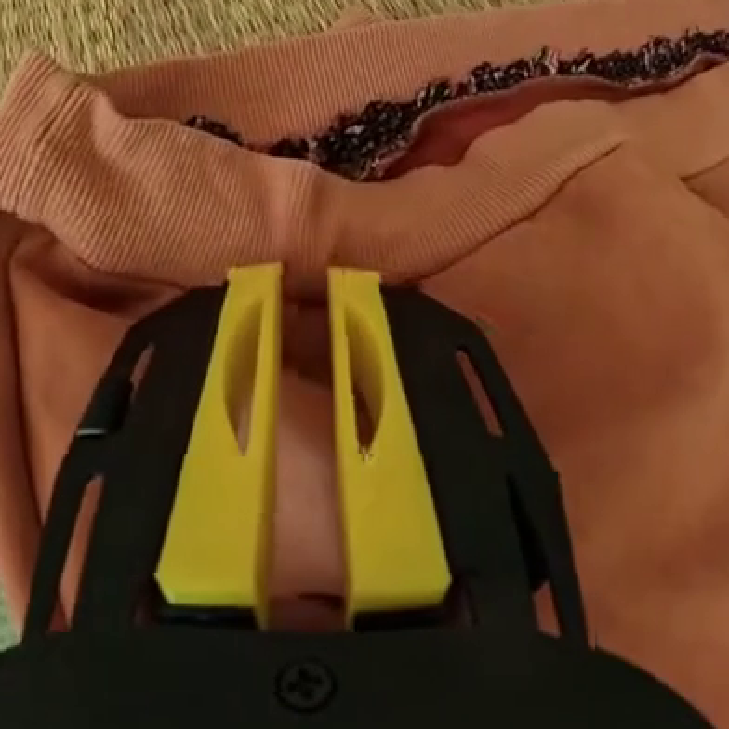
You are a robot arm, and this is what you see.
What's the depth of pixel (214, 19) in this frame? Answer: 23.2 cm
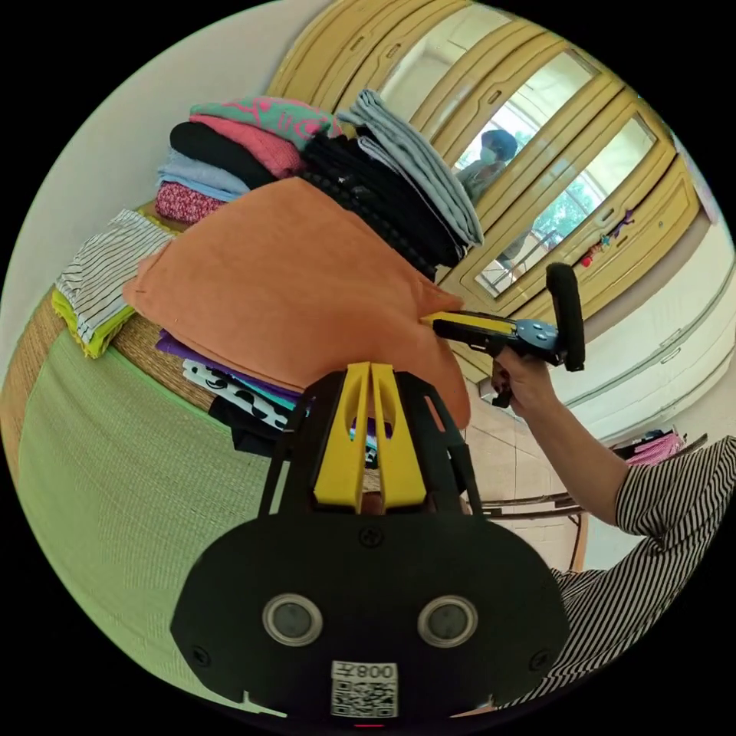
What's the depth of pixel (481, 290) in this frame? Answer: 101.9 cm
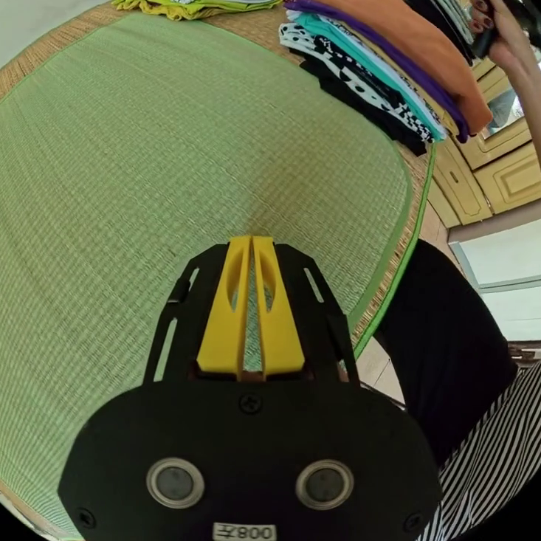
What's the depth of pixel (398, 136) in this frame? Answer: 29.9 cm
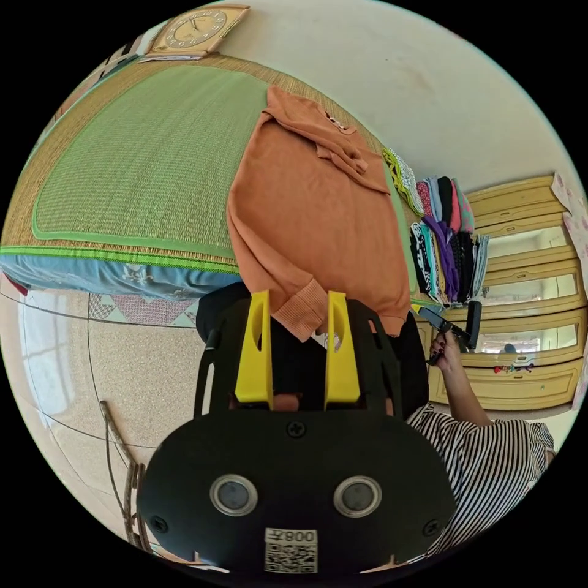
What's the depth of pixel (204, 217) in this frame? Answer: 22.9 cm
